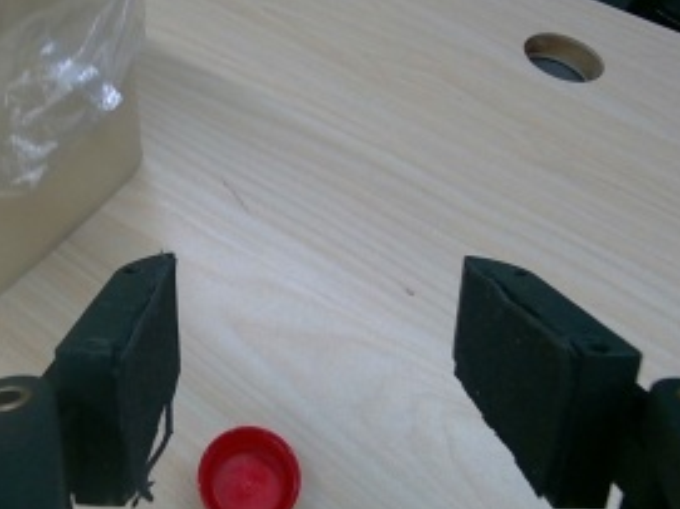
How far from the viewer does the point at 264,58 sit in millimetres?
311

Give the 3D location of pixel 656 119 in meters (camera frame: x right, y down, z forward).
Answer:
(0.180, -0.078, 0.338)

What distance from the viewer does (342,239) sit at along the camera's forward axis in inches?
9.69

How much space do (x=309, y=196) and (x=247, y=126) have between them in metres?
0.055

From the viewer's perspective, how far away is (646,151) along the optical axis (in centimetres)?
31.8

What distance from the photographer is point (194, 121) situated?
27.3 cm

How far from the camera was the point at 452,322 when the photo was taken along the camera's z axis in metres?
0.232

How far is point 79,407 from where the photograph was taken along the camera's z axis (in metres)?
0.065

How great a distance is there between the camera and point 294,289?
0.744 ft

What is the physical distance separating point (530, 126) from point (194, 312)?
21.2 centimetres

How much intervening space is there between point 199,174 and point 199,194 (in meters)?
0.012

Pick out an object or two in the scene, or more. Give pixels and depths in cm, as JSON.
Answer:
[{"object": "small round red cap", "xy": [249, 480], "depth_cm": 17.9}]

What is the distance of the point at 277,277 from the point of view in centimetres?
22.8

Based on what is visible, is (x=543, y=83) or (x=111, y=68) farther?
(x=543, y=83)

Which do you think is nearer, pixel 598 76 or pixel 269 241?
pixel 269 241

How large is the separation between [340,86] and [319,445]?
198 mm

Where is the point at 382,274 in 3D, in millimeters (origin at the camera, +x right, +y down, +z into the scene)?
(17, 9, 240)

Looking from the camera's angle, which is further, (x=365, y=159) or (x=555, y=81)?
(x=555, y=81)
